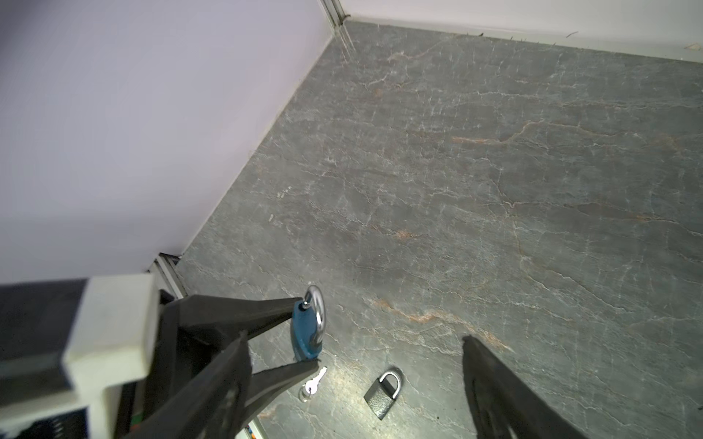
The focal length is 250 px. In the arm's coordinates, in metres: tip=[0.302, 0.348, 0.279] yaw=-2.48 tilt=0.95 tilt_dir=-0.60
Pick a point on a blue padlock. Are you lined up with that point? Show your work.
Blue padlock: pixel (308, 308)
Where the gripper would land if lowered vertically: (434, 334)
Gap right in the picture ≈ -0.062 m
Gap up in the picture ≈ 0.021 m
Picture right, in the arm's axes = (cos(yaw), sin(yaw)) = (cos(-2.48), sin(-2.48)) = (-0.789, -0.614)
Picture up, in the arm's axes = (-sin(yaw), cos(yaw)) = (0.614, -0.789)
Move = gap right × picture right + gap up × picture up = -0.062 × (-0.789, -0.614) + 0.021 × (0.614, -0.789) = (0.062, 0.021) m
Goal = tip + move = (0.302, 0.348) + (0.062, 0.021) = (0.364, 0.369) m
Length of the move = √(0.062² + 0.021²) = 0.065 m
Lined up (within 0.02 m)? 0.065 ≥ 0.02, so no
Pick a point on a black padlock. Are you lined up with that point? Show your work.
Black padlock: pixel (382, 395)
Where the gripper would land if lowered vertically: (434, 334)
Gap right in the picture ≈ -0.074 m
Gap up in the picture ≈ -0.067 m
Picture right, in the arm's axes = (cos(yaw), sin(yaw)) = (cos(-2.48), sin(-2.48)) = (-0.789, -0.614)
Picture up, in the arm's axes = (-sin(yaw), cos(yaw)) = (0.614, -0.789)
Move = gap right × picture right + gap up × picture up = -0.074 × (-0.789, -0.614) + (-0.067) × (0.614, -0.789) = (0.017, 0.098) m
Goal = tip + move = (0.302, 0.348) + (0.017, 0.098) = (0.319, 0.446) m
Length of the move = √(0.017² + 0.098²) = 0.099 m
Lined up (within 0.02 m)? 0.099 ≥ 0.02, so no
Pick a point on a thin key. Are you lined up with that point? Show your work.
Thin key: pixel (311, 386)
Where the gripper would land if lowered vertically: (434, 334)
Gap right in the picture ≈ -0.181 m
Gap up in the picture ≈ -0.065 m
Picture right, in the arm's axes = (cos(yaw), sin(yaw)) = (cos(-2.48), sin(-2.48)) = (-0.789, -0.614)
Picture up, in the arm's axes = (-sin(yaw), cos(yaw)) = (0.614, -0.789)
Move = gap right × picture right + gap up × picture up = -0.181 × (-0.789, -0.614) + (-0.065) × (0.614, -0.789) = (0.103, 0.162) m
Goal = tip + move = (0.302, 0.348) + (0.103, 0.162) = (0.405, 0.510) m
Length of the move = √(0.103² + 0.162²) = 0.192 m
Lined up (within 0.02 m)? 0.192 ≥ 0.02, so no
